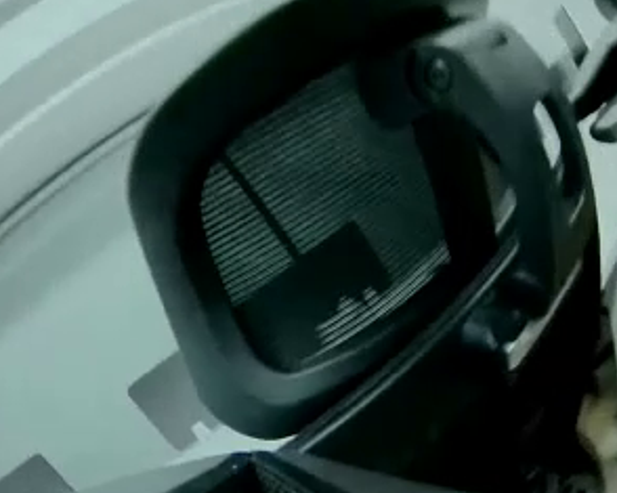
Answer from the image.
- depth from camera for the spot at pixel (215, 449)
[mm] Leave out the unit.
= 660
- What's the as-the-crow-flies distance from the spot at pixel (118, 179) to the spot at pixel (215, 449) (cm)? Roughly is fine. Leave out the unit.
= 97
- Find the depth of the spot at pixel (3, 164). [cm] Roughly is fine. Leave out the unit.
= 74
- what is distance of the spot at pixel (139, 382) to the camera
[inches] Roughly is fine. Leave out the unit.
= 27
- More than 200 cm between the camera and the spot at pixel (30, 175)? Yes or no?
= No
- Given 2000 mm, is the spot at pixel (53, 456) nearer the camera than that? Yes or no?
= Yes
